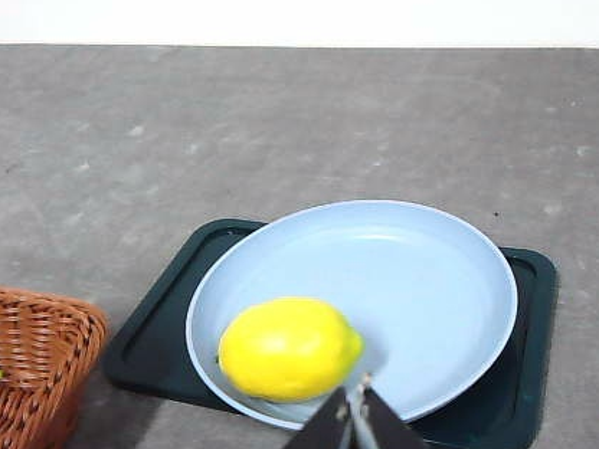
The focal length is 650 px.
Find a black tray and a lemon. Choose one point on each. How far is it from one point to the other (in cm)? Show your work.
Black tray: at (516, 418), depth: about 34.4 cm
Lemon: at (291, 347), depth: about 33.6 cm
Difference across the image: about 12.4 cm
Depth difference = 34.4 - 33.6 = 0.8 cm
Straight-line distance = sqrt(difference across the image^2 + depth difference^2) = sqrt(12.4^2 + 0.8^2) = 12.4 cm
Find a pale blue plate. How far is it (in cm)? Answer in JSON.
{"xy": [431, 281], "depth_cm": 42.2}
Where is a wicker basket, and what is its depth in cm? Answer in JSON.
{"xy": [10, 369], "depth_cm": 40.6}
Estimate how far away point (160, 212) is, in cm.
54.5
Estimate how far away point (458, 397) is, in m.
0.359
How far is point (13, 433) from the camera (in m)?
0.306
